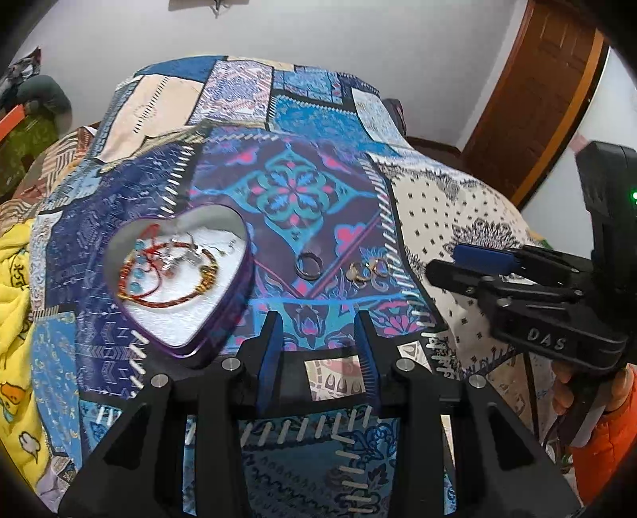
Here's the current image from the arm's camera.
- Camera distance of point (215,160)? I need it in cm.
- 21.0 cm.
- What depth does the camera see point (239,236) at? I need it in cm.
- 14.3 cm.
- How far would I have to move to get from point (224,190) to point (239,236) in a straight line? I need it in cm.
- 7.7 cm.
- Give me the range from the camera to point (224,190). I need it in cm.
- 19.6 cm.
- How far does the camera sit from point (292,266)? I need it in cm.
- 17.6 cm.
